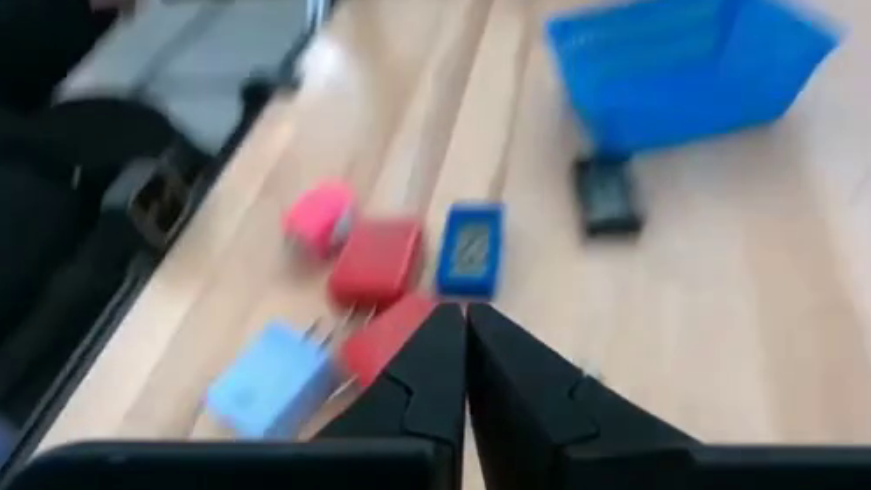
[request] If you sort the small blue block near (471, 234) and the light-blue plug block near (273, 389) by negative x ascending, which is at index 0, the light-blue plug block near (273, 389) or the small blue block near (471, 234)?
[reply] The small blue block
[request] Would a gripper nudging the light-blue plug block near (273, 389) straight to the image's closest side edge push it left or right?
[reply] Left
